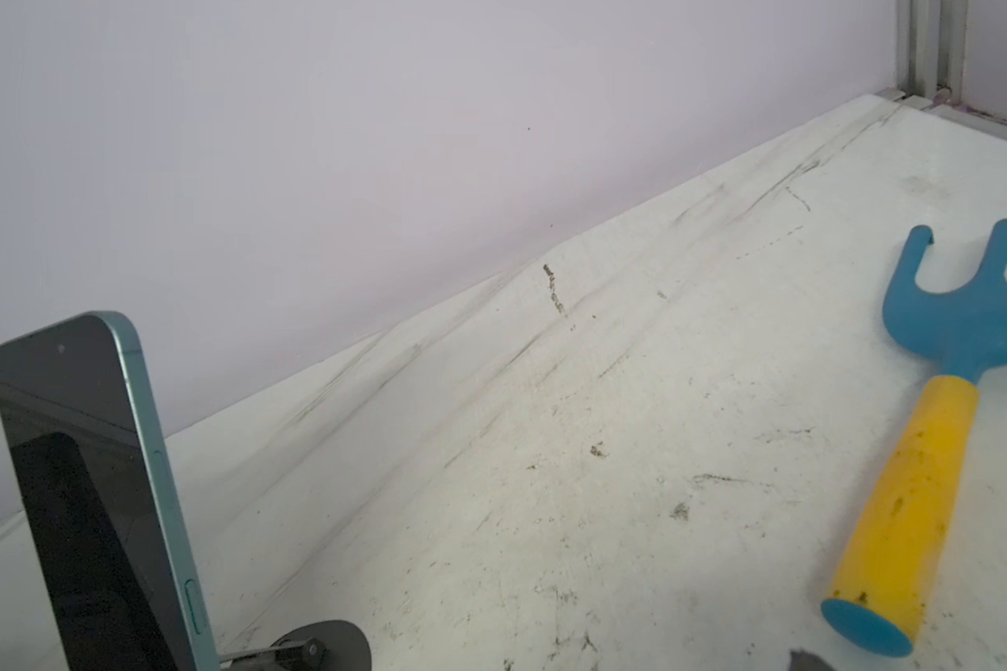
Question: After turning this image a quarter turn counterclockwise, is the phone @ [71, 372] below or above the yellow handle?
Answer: below

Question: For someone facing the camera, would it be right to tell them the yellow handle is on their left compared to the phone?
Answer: yes

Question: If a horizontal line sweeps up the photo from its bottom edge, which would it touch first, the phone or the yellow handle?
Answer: the yellow handle

